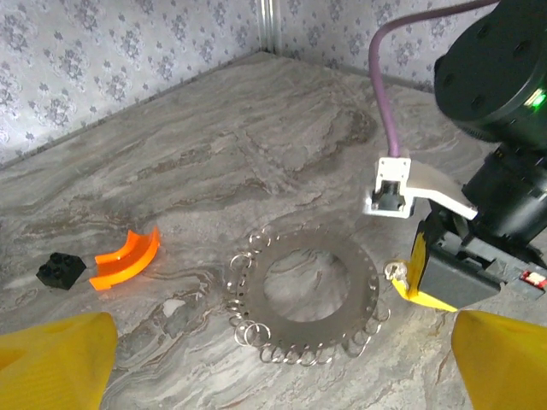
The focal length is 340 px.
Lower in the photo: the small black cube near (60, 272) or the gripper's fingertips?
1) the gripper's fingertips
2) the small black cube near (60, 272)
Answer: 1) the gripper's fingertips
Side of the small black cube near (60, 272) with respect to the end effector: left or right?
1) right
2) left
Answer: 2) left
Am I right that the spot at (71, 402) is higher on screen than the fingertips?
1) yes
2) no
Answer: 2) no
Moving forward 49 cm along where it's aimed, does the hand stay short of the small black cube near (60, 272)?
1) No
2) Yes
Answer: 1) No
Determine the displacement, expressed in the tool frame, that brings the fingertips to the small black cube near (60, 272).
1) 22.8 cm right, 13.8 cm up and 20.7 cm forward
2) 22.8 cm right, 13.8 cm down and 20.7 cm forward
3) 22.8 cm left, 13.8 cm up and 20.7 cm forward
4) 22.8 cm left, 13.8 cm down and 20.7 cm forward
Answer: 4) 22.8 cm left, 13.8 cm down and 20.7 cm forward
